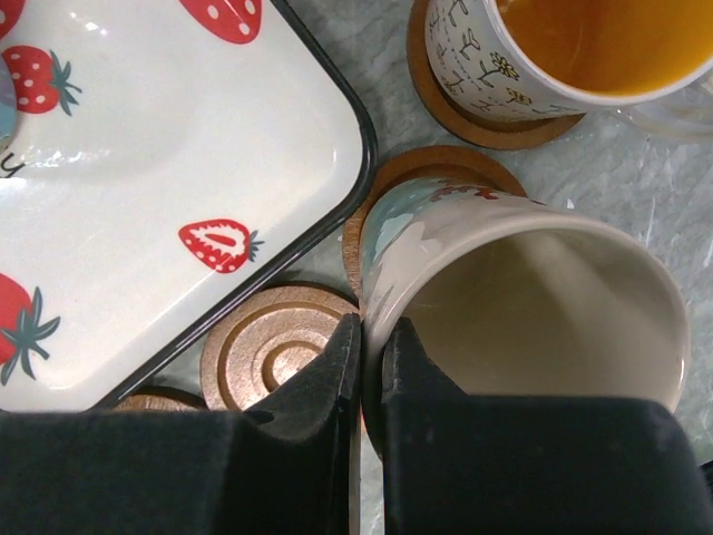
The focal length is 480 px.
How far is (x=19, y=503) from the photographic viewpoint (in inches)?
1.28

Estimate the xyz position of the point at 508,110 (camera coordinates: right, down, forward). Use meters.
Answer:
(0.063, -0.065, 0.194)

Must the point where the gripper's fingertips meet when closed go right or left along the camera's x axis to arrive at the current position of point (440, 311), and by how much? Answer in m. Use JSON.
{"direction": "right", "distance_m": 0.029}

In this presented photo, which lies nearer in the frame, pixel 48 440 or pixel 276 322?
pixel 48 440

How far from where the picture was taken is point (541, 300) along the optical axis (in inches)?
7.01

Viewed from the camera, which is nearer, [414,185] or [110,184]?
[414,185]

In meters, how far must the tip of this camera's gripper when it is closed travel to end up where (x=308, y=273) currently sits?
0.137

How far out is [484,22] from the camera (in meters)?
0.139

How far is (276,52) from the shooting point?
0.249m

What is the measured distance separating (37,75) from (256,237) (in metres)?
0.133

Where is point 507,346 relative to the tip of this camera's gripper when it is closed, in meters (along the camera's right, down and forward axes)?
(0.051, 0.013, 0.036)

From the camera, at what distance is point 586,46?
0.233 metres

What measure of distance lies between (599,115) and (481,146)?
0.072m

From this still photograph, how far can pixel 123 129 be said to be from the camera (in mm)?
261

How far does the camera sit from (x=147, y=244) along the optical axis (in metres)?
0.275

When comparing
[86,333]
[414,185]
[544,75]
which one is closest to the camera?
[544,75]

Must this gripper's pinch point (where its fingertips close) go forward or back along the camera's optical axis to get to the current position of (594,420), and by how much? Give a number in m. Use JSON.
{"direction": "back", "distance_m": 0.117}

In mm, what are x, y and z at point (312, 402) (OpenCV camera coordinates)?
(-7, 23, 82)

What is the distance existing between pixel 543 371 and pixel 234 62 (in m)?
0.209

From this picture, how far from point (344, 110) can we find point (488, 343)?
0.139 meters

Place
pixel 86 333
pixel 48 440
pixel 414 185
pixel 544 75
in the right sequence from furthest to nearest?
pixel 86 333 > pixel 414 185 > pixel 544 75 > pixel 48 440

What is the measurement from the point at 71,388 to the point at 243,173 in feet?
0.531

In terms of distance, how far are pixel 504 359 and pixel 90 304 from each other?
0.229 m

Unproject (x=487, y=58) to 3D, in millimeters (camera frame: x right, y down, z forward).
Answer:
(43, -69, 155)

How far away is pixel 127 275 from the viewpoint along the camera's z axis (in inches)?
11.00

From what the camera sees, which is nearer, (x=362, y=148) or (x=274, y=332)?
(x=362, y=148)

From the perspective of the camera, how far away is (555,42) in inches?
9.51
